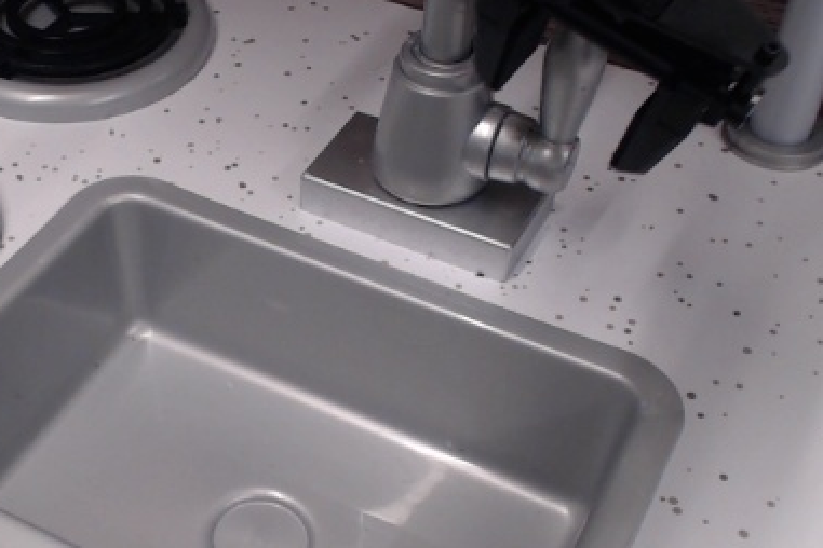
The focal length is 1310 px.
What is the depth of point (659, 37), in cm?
40.9
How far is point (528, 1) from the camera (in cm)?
41.7
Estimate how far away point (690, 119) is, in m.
0.403
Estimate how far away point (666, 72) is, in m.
0.408
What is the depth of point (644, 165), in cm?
43.0
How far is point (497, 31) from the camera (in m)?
0.429
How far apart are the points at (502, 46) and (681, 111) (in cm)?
6.4
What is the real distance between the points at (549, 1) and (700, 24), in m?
0.050
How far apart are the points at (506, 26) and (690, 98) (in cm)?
6.4
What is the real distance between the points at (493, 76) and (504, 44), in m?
0.018
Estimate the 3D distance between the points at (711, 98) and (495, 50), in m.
0.072
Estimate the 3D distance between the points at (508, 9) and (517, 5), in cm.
0.4
